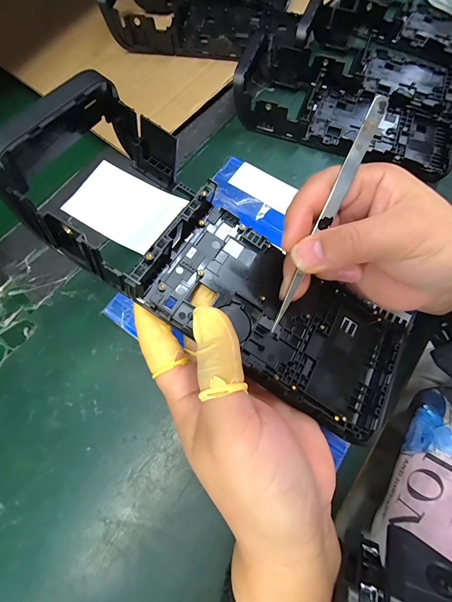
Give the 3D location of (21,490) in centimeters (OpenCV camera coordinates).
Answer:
(-14.0, 13.0, 20.6)

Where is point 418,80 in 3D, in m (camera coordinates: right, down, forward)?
(0.211, -0.242, 0.322)

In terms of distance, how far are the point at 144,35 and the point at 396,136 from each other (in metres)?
0.28

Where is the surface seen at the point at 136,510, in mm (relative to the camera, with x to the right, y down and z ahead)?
(-60, 139, 202)

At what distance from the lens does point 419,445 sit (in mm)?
202

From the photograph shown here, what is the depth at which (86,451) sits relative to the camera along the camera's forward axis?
0.697 feet

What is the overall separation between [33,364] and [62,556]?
12.8 cm

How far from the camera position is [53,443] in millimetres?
215

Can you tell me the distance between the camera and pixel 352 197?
0.517 ft

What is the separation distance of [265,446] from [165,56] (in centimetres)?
39.1

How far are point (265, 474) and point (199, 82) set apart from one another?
35.7 centimetres

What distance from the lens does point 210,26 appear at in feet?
1.06

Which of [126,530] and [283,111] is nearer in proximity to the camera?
[126,530]

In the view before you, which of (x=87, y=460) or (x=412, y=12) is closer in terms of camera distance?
(x=87, y=460)

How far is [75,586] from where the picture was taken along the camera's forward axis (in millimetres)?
191

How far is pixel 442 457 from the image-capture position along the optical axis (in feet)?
0.61

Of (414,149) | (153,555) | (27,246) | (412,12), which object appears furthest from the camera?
(412,12)

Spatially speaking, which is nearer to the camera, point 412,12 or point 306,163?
point 306,163

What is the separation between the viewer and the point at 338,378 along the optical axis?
16.8 cm

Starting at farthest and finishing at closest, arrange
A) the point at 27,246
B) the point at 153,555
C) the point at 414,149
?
the point at 414,149 > the point at 27,246 > the point at 153,555

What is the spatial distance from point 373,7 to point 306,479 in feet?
1.54

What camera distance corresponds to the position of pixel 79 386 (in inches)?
8.87

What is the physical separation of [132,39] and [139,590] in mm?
478
